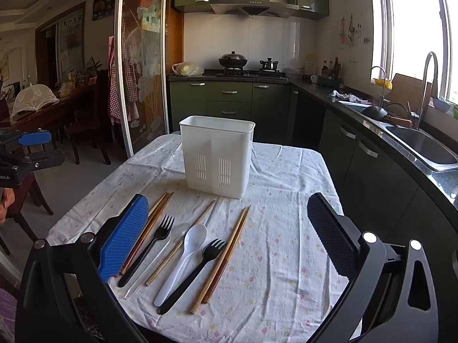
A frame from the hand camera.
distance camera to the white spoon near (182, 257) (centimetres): 27
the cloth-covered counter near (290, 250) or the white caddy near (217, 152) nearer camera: cloth-covered counter
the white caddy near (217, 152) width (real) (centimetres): 14
